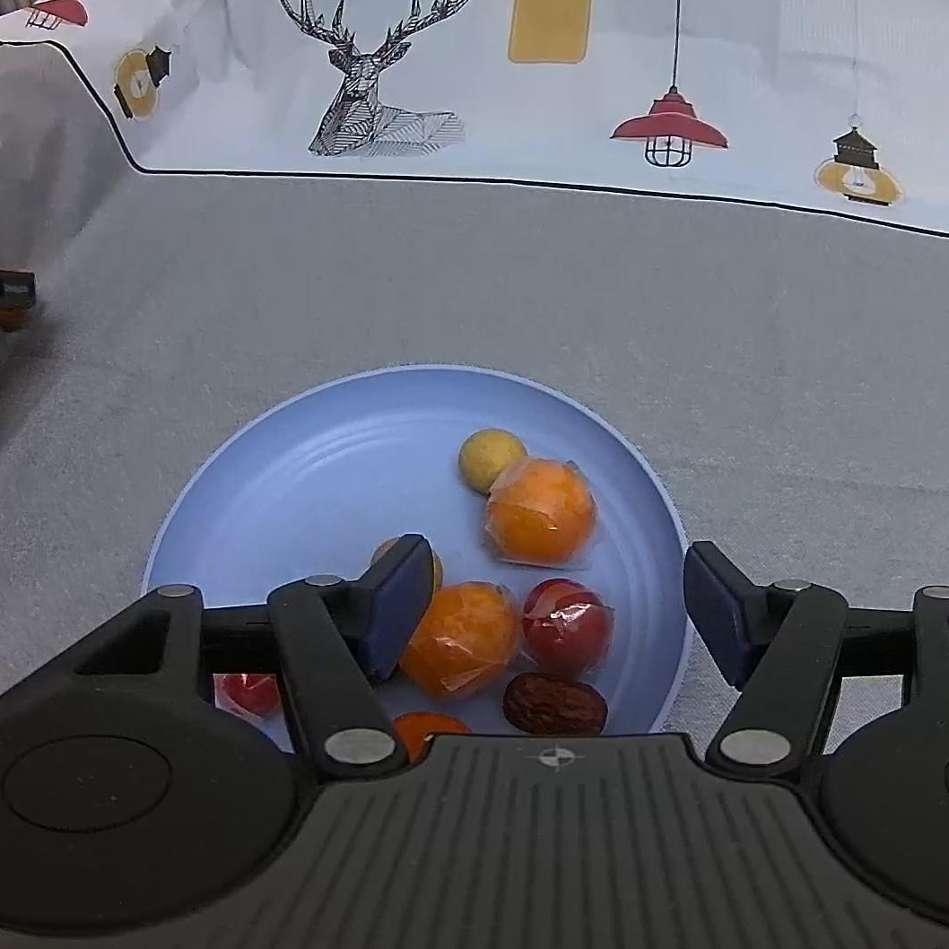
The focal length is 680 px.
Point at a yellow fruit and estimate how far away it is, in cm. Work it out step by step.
Pixel: (487, 451)
Opposite edges: (464, 479), (510, 433)
Size in the image = sqrt((510 - 464)^2 + (479 - 433)^2) = 65 px
True size ≈ 2.5 cm
Depth = focal length * true size / size in the image = 680 * 2.5 / 65 = 26.2 cm
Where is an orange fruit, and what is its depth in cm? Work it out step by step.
Pixel: (543, 508)
Opposite edges: (486, 510), (595, 510)
Size in the image = 595 - 486 = 109 px
True size ≈ 3.8 cm
Depth = focal length * true size / size in the image = 680 * 3.8 / 109 = 23.7 cm
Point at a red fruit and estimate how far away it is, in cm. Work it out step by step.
Pixel: (567, 625)
Opposite edges: (522, 616), (610, 638)
Size in the image = sqrt((610 - 522)^2 + (638 - 616)^2) = 91 px
True size ≈ 2.9 cm
Depth = focal length * true size / size in the image = 680 * 2.9 / 91 = 21.7 cm
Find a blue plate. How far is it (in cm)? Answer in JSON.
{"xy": [343, 467], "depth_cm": 27.2}
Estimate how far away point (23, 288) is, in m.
0.287
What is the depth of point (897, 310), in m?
0.340
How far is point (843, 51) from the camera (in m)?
0.427
